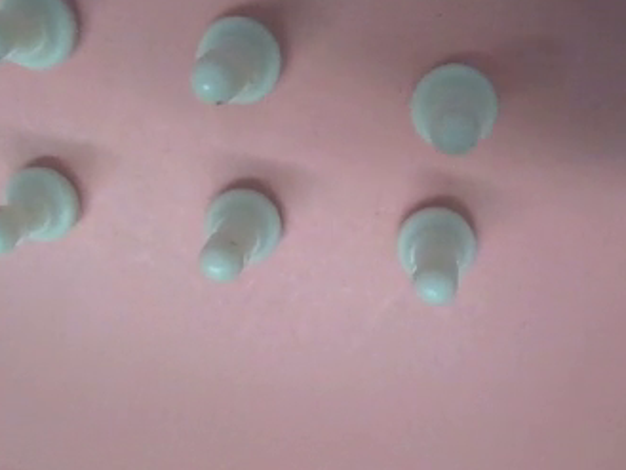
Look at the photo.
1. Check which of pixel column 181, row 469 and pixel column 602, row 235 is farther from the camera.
pixel column 181, row 469
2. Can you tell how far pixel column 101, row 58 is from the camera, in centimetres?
about 14.8 cm
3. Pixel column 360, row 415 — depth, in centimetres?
about 17.1 cm
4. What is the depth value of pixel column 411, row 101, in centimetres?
about 14.1 cm
